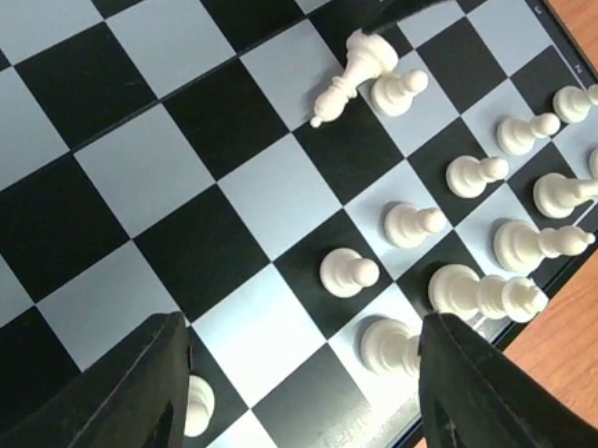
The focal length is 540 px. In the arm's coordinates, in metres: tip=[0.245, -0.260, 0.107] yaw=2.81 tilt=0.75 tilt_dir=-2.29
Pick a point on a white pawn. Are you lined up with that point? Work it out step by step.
White pawn: at (348, 273)
Going straight down, the gripper lands at: (221, 323)
Error right in the picture ≈ 0.036 m
Error up in the picture ≈ 0.015 m
Picture right, in the arm's axes = (cos(yaw), sin(yaw)) = (cos(2.81), sin(2.81)) = (-0.946, 0.326)
Picture up, in the arm's axes = (-sin(yaw), cos(yaw)) = (-0.326, -0.946)
Move = error right × picture right + error up × picture up = 0.036 × (-0.946, 0.326) + 0.015 × (-0.326, -0.946) = (-0.039, -0.002) m
New position = tip + move = (0.245, -0.260) + (-0.039, -0.002) = (0.206, -0.262) m
Length of the move = √((-0.039)² + (-0.002)²) = 0.039 m
Lined up (within 0.02 m)? 0.039 ≥ 0.02, so no
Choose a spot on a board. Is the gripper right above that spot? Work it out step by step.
Board: at (95, 156)
Going straight down, the gripper lands at: (221, 323)
Error right in the picture ≈ -0.040 m
Error up in the picture ≈ 0.050 m
Picture right, in the arm's axes = (cos(yaw), sin(yaw)) = (cos(2.81), sin(2.81)) = (-0.946, 0.326)
Picture up, in the arm's axes = (-sin(yaw), cos(yaw)) = (-0.326, -0.946)
Move = error right × picture right + error up × picture up = -0.040 × (-0.946, 0.326) + 0.050 × (-0.326, -0.946) = (0.022, -0.060) m
New position = tip + move = (0.245, -0.260) + (0.022, -0.060) = (0.267, -0.320) m
Length of the move = √(0.022² + (-0.060)²) = 0.064 m
Lined up (within 0.02 m)? 0.064 ≥ 0.02, so no
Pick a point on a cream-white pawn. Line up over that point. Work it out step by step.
Cream-white pawn: at (372, 58)
Going straight down, the gripper lands at: (221, 323)
Error right in the picture ≈ 0.046 m
Error up in the picture ≈ 0.087 m
Picture right, in the arm's axes = (cos(yaw), sin(yaw)) = (cos(2.81), sin(2.81)) = (-0.946, 0.326)
Picture up, in the arm's axes = (-sin(yaw), cos(yaw)) = (-0.326, -0.946)
Move = error right × picture right + error up × picture up = 0.046 × (-0.946, 0.326) + 0.087 × (-0.326, -0.946) = (-0.072, -0.067) m
New position = tip + move = (0.245, -0.260) + (-0.072, -0.067) = (0.173, -0.327) m
Length of the move = √((-0.072)² + (-0.067)²) = 0.098 m
Lined up before moving (within 0.02 m)? 0.098 ≥ 0.02, so no
